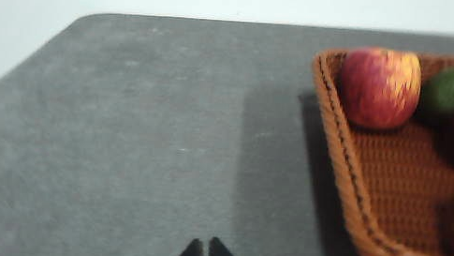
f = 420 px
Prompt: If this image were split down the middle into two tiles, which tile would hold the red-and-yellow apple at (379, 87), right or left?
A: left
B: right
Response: B: right

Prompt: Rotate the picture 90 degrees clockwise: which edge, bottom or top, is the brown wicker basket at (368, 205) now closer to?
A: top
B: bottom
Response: B: bottom

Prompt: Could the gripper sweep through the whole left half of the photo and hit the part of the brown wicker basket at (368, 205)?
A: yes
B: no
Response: B: no

